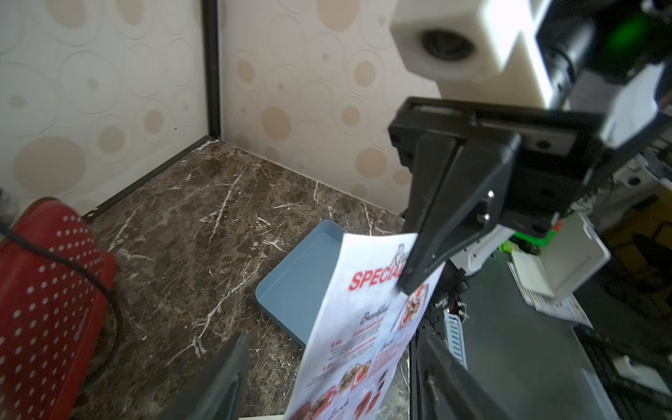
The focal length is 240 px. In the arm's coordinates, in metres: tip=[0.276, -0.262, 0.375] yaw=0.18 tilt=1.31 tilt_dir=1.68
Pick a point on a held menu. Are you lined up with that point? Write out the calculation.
Held menu: pixel (363, 328)
Going straight down, the gripper lands at: (330, 346)
Gap right in the picture ≈ 0.021 m
Gap up in the picture ≈ 0.014 m
Picture right, in the arm's axes = (cos(yaw), sin(yaw)) = (cos(0.18), sin(0.18)) = (0.984, 0.179)
Picture up, in the arm's axes = (-sin(yaw), cos(yaw)) = (-0.179, 0.984)
Move = gap right × picture right + gap up × picture up = 0.021 × (0.984, 0.179) + 0.014 × (-0.179, 0.984) = (0.018, 0.018) m
Goal = tip + move = (0.276, -0.262) + (0.018, 0.018) = (0.294, -0.244) m
Length of the move = √(0.018² + 0.018²) = 0.025 m
Lined up (within 0.02 m)? 0.025 ≥ 0.02, so no
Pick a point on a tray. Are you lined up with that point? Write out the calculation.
Tray: pixel (297, 286)
Going straight down, the gripper lands at: (330, 346)
Gap right in the picture ≈ 0.016 m (measured parallel to the ground, though from here the point appears left of the landing spot)
Gap up in the picture ≈ 0.234 m
Picture right, in the arm's axes = (cos(yaw), sin(yaw)) = (cos(0.18), sin(0.18)) = (0.984, 0.179)
Picture up, in the arm's axes = (-sin(yaw), cos(yaw)) = (-0.179, 0.984)
Move = gap right × picture right + gap up × picture up = 0.016 × (0.984, 0.179) + 0.234 × (-0.179, 0.984) = (-0.026, 0.233) m
Goal = tip + move = (0.276, -0.262) + (-0.026, 0.233) = (0.250, -0.029) m
Length of the move = √((-0.026)² + 0.233²) = 0.234 m
Lined up (within 0.02 m)? 0.234 ≥ 0.02, so no
